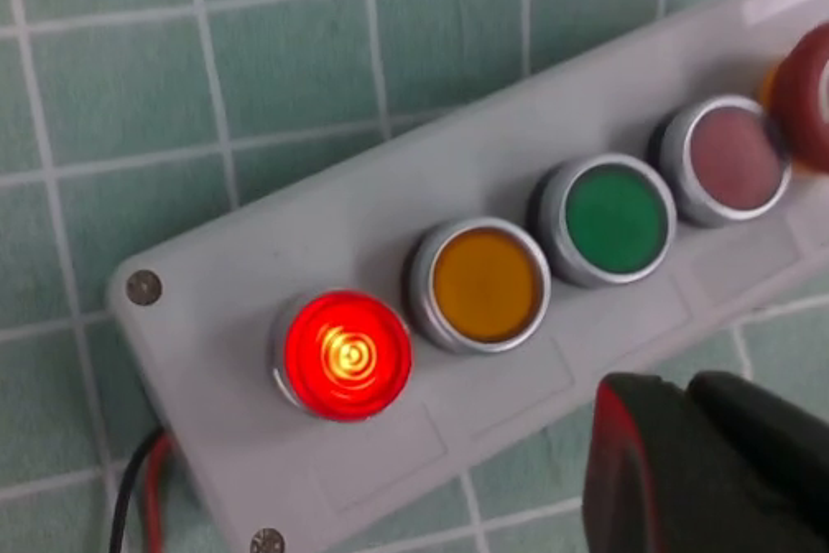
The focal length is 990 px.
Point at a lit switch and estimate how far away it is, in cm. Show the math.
Pixel: (342, 353)
Opposite edges: (277, 356), (412, 356)
Size in the image = 412 - 277 = 135 px
Real size ≈ 2.5 cm
Distance = focal length · real size / size in the image = 990 · 2.5 / 135 = 18.3 cm
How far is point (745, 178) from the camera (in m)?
0.217
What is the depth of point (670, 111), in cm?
22.5
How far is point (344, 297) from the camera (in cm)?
18.6
